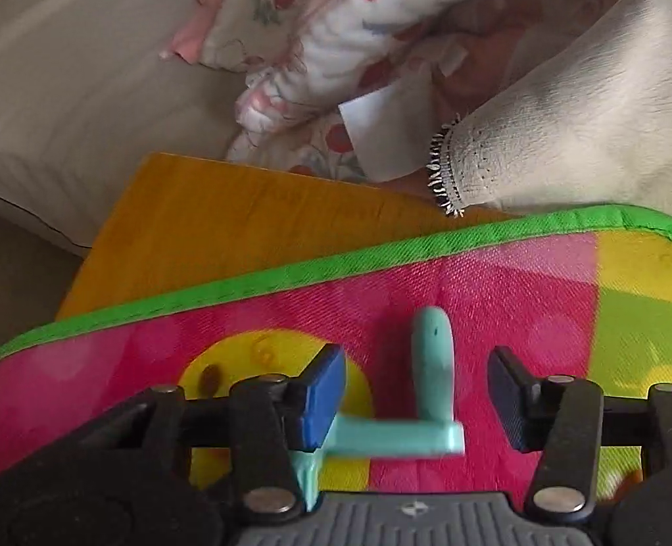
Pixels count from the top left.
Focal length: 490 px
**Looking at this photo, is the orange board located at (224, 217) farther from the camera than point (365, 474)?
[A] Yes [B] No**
[A] Yes

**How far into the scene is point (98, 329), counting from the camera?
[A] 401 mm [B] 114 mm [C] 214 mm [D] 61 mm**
[C] 214 mm

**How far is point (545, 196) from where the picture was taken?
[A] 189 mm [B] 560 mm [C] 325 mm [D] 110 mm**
[A] 189 mm

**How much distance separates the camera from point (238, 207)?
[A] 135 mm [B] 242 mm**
[B] 242 mm

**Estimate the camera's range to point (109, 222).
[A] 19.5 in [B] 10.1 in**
[B] 10.1 in

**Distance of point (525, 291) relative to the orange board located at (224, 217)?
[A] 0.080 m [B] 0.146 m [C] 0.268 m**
[B] 0.146 m

